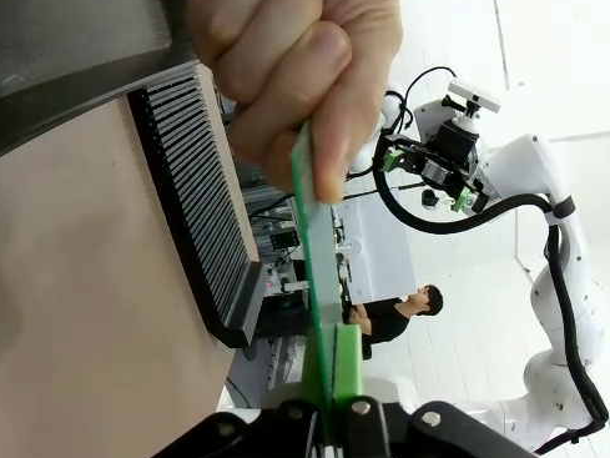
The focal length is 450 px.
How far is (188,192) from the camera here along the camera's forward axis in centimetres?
52.7

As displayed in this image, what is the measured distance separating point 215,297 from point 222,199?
15.7cm

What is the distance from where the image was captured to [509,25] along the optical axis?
348.7 cm

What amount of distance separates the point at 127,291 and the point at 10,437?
0.195m

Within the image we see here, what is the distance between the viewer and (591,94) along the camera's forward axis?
12.032ft

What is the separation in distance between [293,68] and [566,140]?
4.654m

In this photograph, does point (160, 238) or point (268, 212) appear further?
point (268, 212)

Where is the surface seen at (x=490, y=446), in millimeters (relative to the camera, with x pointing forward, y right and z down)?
(91, 44, 50)

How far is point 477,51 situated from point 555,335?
3618 millimetres

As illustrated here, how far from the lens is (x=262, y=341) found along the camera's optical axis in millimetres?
3290

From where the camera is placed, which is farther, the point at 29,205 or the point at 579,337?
the point at 579,337

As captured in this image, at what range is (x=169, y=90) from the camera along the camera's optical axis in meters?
0.507

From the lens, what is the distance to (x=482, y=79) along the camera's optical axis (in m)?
3.760

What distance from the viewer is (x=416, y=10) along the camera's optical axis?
350.4 centimetres

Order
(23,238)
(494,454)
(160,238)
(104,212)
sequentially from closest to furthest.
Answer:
(494,454) < (23,238) < (104,212) < (160,238)

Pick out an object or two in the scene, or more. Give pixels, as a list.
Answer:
- board (318, 260)

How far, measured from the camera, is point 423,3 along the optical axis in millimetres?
3472

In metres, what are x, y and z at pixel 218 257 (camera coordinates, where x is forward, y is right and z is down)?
(0.593, -0.114, 0.038)
